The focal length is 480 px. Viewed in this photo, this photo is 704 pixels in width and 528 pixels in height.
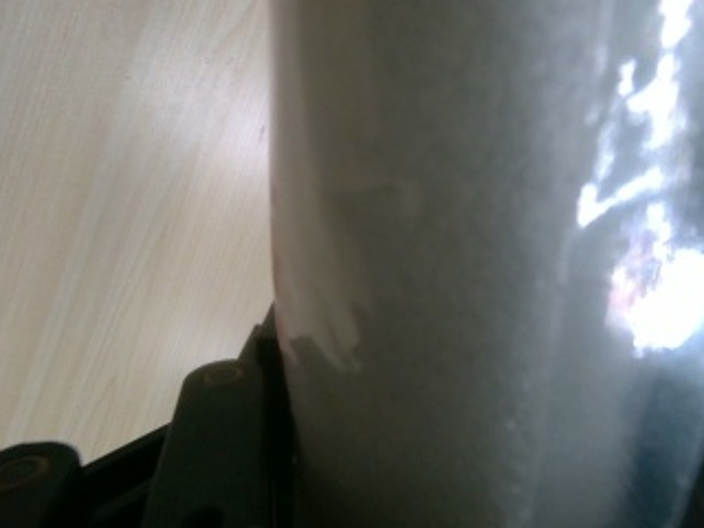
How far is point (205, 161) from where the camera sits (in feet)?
0.926

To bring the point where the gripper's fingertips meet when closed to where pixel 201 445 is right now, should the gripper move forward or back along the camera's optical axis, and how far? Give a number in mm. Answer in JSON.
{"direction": "back", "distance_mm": 51}

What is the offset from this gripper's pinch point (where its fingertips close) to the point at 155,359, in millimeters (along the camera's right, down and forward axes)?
(-143, 54, 207)

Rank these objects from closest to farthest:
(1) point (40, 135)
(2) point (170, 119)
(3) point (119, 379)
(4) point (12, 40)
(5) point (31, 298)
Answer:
1. (4) point (12, 40)
2. (1) point (40, 135)
3. (5) point (31, 298)
4. (2) point (170, 119)
5. (3) point (119, 379)

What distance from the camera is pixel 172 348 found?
0.335 metres

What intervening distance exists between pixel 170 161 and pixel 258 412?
0.215 metres

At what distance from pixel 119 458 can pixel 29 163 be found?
153 millimetres

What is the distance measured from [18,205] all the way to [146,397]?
0.184 meters

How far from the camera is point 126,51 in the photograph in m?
0.198

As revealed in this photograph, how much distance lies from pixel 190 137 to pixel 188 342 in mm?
158

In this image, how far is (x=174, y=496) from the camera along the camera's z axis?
0.053 meters

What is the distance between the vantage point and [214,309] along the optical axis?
37.1 centimetres

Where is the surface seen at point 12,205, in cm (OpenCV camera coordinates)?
(-12.4, -2.1, 18.0)

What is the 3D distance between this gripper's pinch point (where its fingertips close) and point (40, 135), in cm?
15.4

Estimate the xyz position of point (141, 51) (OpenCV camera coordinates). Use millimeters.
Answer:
(-88, -90, 205)

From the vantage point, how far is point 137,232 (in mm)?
251

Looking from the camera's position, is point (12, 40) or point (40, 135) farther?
point (40, 135)

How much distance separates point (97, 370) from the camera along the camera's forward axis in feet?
0.881

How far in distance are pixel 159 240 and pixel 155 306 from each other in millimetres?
46

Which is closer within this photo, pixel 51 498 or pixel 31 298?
pixel 51 498

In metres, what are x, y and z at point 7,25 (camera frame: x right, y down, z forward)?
(-0.106, -0.074, 0.152)

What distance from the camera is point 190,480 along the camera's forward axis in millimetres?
55

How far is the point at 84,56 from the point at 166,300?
0.518 feet

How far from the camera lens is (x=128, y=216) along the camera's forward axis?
9.47 inches

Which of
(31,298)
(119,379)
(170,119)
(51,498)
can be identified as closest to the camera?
(51,498)

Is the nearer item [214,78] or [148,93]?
[148,93]

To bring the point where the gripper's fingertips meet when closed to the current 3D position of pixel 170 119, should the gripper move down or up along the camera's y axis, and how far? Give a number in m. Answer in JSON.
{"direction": "up", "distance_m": 0.080}
